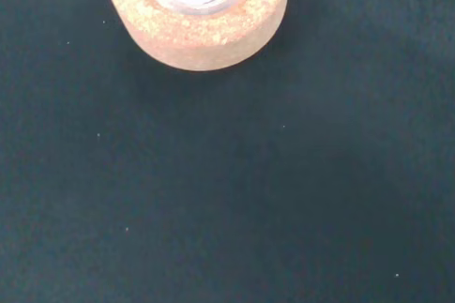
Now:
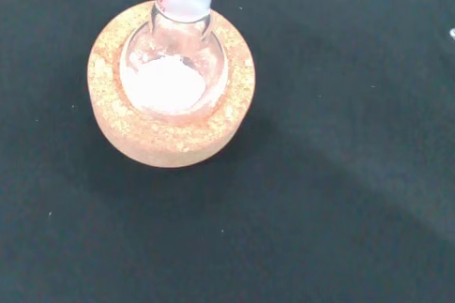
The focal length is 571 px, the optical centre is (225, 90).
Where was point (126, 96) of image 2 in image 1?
out of view
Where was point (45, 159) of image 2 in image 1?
[83, 80]
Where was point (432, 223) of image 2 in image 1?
out of view
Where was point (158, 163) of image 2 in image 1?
[200, 66]
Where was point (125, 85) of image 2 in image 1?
out of view
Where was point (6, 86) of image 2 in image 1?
[32, 12]
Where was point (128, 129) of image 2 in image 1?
[157, 30]
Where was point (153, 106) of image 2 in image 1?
[180, 0]
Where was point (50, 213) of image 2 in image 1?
[97, 133]
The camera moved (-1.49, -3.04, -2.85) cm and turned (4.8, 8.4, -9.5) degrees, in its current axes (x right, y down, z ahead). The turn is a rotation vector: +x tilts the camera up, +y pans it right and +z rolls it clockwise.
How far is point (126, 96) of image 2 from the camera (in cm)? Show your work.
In image 1: out of view, so can't triangulate
Depth ≈ 26.5 cm
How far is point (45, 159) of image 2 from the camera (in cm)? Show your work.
In image 1: (83, 80)
Lens distortion: small
With the camera's turn undone = (83, 80) rotated by (-4.8, -8.4, 9.5) degrees = (-10, 97)
Parallax in y = 97 - 159 = -62 px
Pixels from centre = 97 - 90 = 7 px
Depth = (focal length × move down - pixels from centre × move ahead) / parallax = (571 × (-3.04) - 7 × (-2.85)) / (-62) = (-1735.84 - (-19.95)) / (-62) = -1715.89 / (-62) = 27.7 cm
